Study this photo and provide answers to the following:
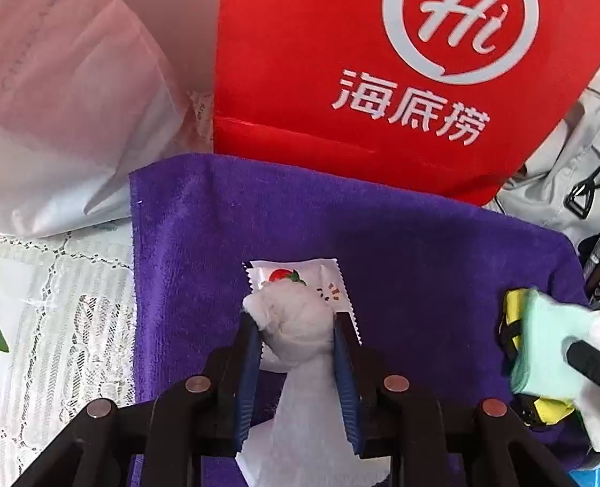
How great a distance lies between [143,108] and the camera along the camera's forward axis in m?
0.15

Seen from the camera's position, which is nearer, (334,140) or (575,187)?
(334,140)

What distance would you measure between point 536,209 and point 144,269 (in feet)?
1.03

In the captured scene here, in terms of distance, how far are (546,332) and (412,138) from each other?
0.16 metres

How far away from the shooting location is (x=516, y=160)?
0.641 ft

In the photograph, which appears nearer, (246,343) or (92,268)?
(246,343)

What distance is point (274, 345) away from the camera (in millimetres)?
110

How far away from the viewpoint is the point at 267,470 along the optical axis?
0.328ft

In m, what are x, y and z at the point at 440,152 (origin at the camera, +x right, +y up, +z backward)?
(0.091, 0.058, -0.193)

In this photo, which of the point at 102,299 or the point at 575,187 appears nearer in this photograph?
the point at 102,299

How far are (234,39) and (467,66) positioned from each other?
0.394ft

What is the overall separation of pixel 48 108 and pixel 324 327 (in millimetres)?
138

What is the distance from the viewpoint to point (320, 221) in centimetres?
19.5

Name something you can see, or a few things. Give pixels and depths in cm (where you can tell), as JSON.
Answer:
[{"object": "crumpled white tissue", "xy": [299, 343], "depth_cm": 10.9}, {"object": "small white snack packet", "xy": [326, 281], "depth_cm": 18.9}, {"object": "purple towel", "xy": [407, 252], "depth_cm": 21.4}, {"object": "red paper bag", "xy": [407, 26], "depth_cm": 12.4}, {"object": "white plastic bag", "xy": [22, 81]}]

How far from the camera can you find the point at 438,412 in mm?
62

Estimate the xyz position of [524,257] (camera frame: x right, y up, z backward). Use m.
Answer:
(0.194, -0.013, -0.236)

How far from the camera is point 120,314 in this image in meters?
0.16

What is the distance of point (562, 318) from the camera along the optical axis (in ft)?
0.56
